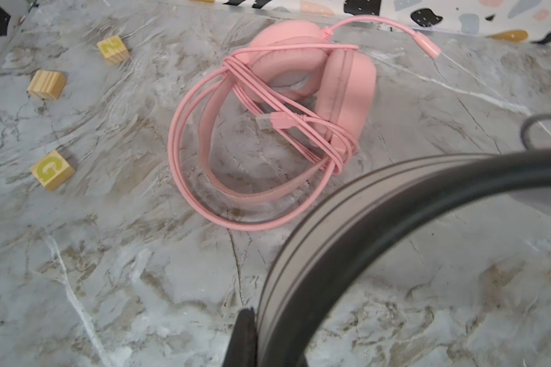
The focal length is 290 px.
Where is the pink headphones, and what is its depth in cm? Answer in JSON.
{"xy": [290, 47], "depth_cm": 28.3}
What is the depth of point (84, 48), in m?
0.399
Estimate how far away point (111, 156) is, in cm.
33.3
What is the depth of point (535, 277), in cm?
29.5
